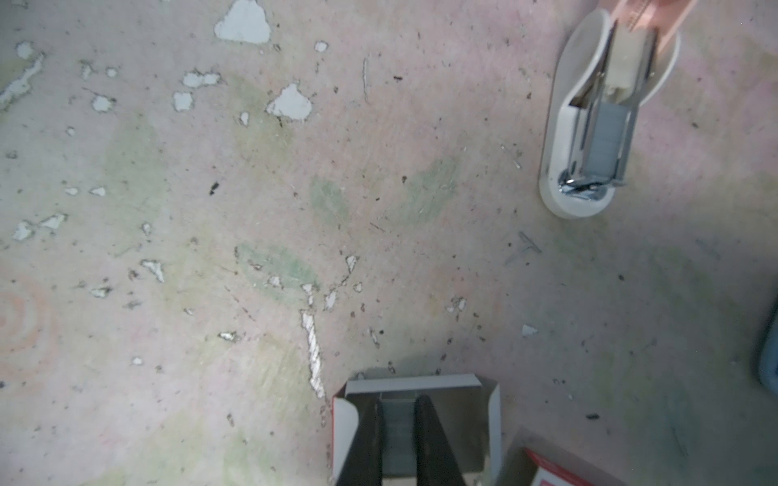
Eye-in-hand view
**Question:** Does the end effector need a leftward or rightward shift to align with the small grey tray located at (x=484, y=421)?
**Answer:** right

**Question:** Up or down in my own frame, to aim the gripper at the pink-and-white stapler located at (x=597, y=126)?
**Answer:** up

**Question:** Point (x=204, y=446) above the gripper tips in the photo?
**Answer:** no

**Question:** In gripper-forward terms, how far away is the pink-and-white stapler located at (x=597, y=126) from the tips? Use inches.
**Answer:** approximately 1.7 inches

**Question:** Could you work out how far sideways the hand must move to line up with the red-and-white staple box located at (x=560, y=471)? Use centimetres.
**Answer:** right: 6.5 centimetres

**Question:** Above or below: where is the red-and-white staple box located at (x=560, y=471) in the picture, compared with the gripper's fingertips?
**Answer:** below

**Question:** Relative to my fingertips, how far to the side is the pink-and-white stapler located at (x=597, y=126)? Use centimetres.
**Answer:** right: 7.4 centimetres

